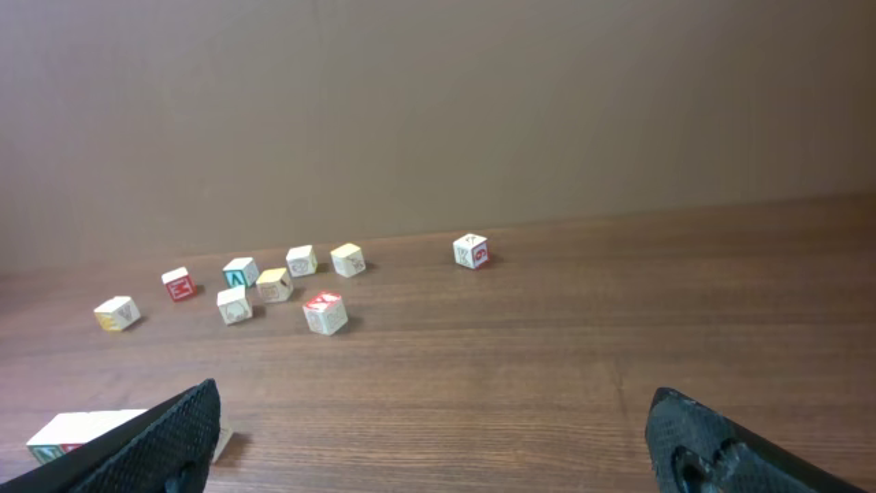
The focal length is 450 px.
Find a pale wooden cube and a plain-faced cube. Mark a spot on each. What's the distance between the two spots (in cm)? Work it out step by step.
Pale wooden cube: pixel (275, 282), depth ≈ 52.2 cm
Plain-faced cube: pixel (470, 247), depth ≈ 52.0 cm
Difference across the image ≈ 23.2 cm
Depth difference = 52.2 − 52.0 = 0.2 cm
Straight-line distance = √(difference across the image² + depth difference²) = √(23.2² + 0.2²) = 23.2 cm
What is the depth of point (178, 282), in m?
0.578
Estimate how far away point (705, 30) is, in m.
0.494
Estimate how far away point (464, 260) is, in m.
0.533
